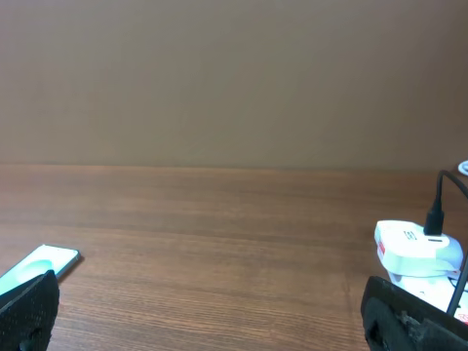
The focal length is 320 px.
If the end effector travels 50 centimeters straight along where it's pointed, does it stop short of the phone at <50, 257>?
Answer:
No.
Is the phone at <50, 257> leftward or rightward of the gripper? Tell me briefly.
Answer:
The answer is left.
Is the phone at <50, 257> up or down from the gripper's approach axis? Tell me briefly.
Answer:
It's down.
